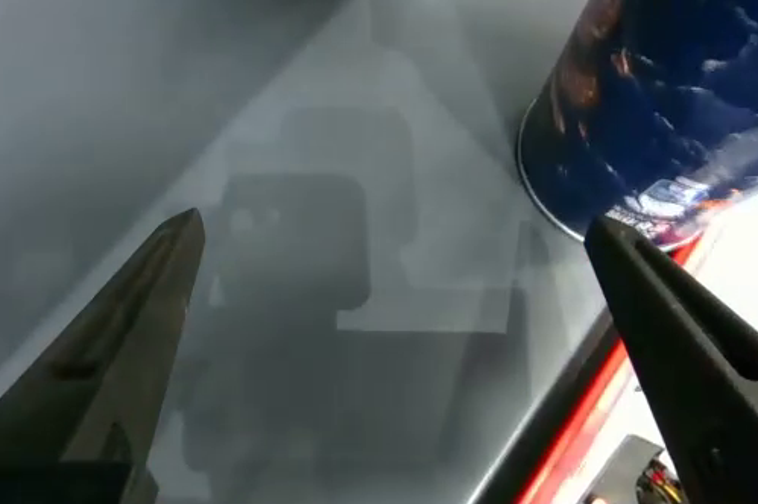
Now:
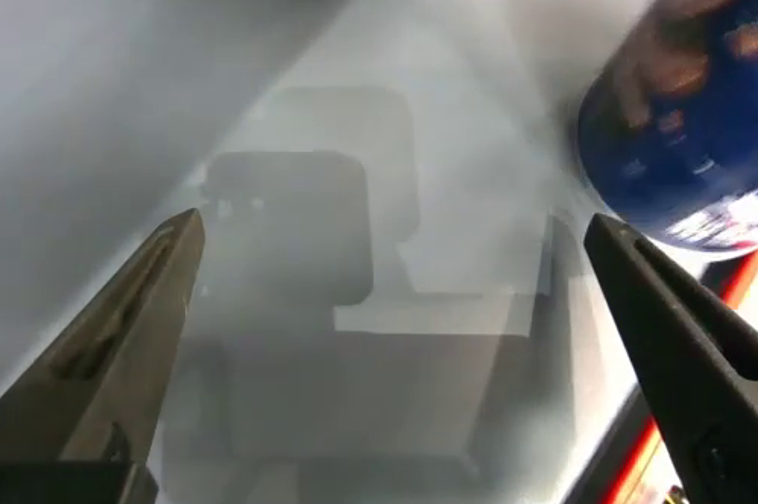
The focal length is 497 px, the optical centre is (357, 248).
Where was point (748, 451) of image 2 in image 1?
on the gripper
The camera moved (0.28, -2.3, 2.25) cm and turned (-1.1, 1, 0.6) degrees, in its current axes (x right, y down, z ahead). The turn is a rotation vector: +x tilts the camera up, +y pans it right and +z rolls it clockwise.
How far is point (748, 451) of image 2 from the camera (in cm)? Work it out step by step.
In image 1: it moves with the camera, so can't triangulate
Estimated depth ≈ 7.2 cm
